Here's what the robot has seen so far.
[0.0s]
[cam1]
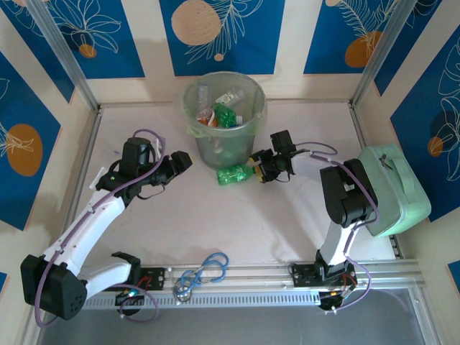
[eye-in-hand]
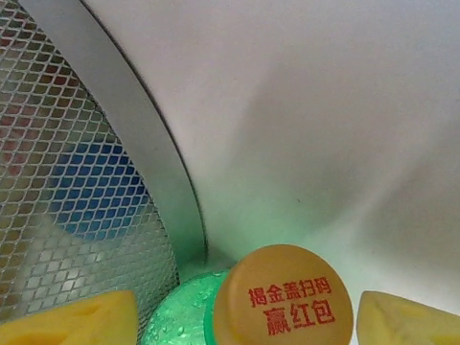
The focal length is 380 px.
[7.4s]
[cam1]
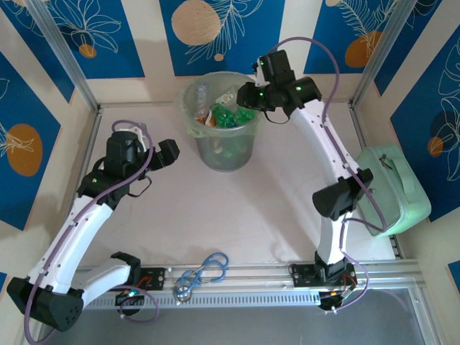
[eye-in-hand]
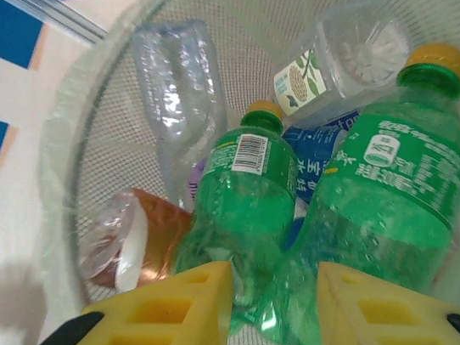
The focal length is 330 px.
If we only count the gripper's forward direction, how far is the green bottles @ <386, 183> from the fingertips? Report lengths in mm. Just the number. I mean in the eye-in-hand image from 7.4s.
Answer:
34
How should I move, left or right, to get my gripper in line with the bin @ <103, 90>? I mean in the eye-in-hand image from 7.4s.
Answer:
left
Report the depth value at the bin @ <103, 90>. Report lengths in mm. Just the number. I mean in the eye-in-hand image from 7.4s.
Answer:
235
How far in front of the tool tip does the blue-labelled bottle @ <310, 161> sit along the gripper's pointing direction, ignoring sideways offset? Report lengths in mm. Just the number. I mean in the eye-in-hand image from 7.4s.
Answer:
147
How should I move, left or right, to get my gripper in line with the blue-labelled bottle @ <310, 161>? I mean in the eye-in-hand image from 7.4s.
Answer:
right
